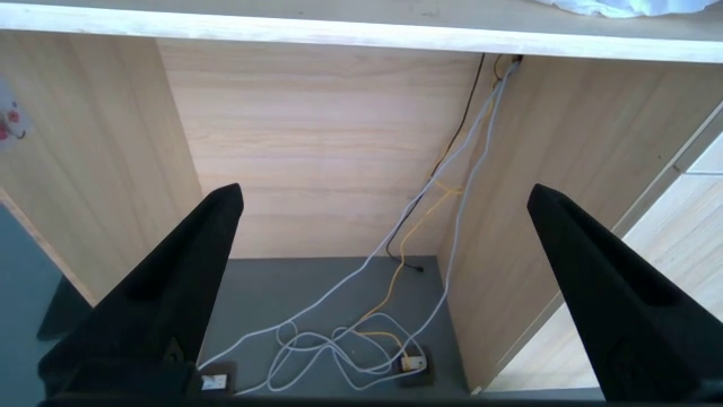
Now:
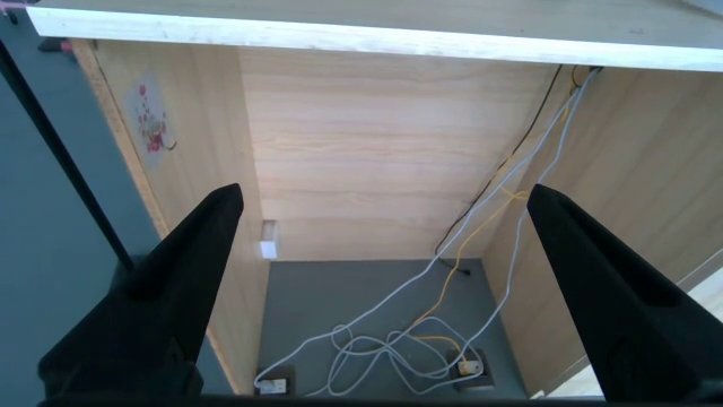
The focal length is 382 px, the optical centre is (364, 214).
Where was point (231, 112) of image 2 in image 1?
[144, 106]
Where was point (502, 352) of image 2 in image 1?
[448, 348]
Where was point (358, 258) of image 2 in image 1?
[312, 255]
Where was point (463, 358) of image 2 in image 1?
[405, 354]
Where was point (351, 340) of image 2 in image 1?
[296, 336]
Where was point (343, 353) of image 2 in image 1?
[286, 349]
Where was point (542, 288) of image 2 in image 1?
[479, 283]
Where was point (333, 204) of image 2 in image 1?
[278, 199]
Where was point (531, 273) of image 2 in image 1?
[471, 268]
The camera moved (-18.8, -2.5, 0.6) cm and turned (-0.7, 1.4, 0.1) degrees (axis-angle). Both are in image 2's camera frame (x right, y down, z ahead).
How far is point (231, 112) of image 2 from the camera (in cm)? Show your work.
Same point in image 1: (144, 106)
Lens distortion: small
Corrected for the turn = (144, 106) rotated by (0.7, -1.4, -0.1) degrees = (130, 100)
Parallax in x = 130 - 231 = -101 px
Pixels from centre = 130 - 364 = -234 px
Depth = (focal length · move right - pixels from centre · move ahead) / parallax = (382 · (-18.8) - (-234) · 0.6) / (-101) = (-7181.6 - (-140.4)) / (-101) = -7041.2 / (-101) = 69.7 cm
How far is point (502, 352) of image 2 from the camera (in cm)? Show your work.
Same point in image 1: (448, 348)
Lens distortion: small
Corrected for the turn = (448, 348) rotated by (0.7, -1.4, -0.1) degrees = (438, 342)
Parallax in x = 438 - 502 = -64 px
Pixels from centre = 438 - 364 = 74 px
Depth = (focal length · move right - pixels from centre · move ahead) / parallax = (382 · (-18.8) - 74 · 0.6) / (-64) = (-7181.6 - 44.4) / (-64) = -7226 / (-64) = 112.9 cm
